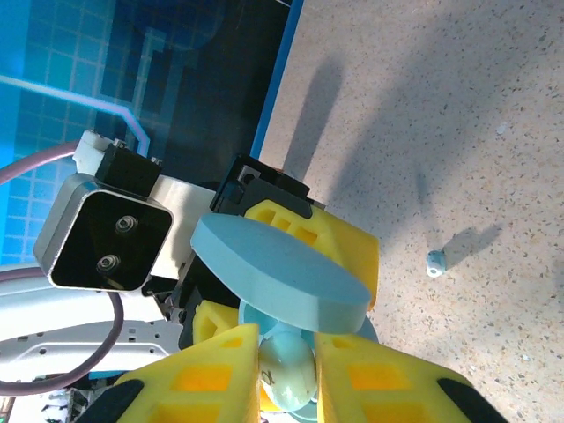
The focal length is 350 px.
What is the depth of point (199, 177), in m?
0.73
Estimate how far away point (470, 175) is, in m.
0.30
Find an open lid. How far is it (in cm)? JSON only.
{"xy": [277, 269], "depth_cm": 7.8}
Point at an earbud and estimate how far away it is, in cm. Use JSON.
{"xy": [286, 366], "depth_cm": 8.4}
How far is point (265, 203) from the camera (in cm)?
14.6
